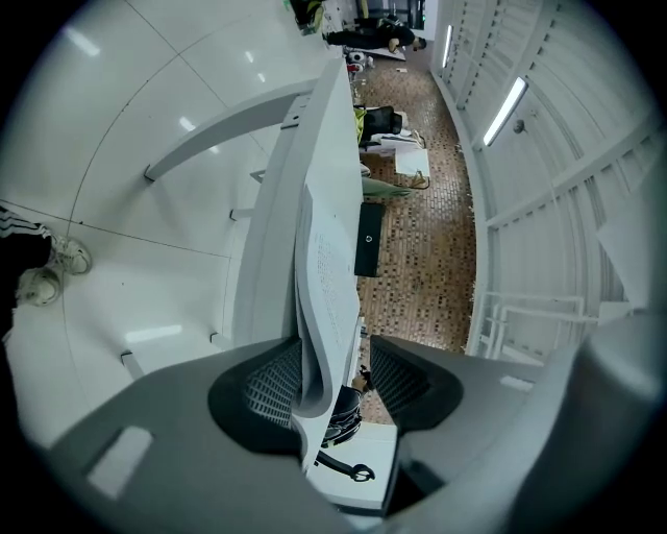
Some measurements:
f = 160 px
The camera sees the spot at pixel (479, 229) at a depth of 187 centimetres.
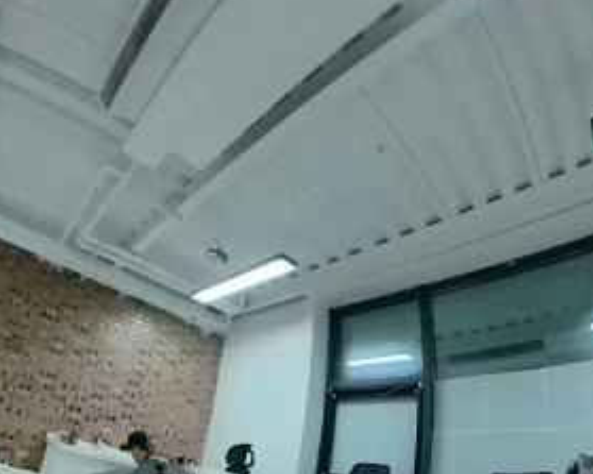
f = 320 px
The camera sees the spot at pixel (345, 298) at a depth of 332 centimetres.
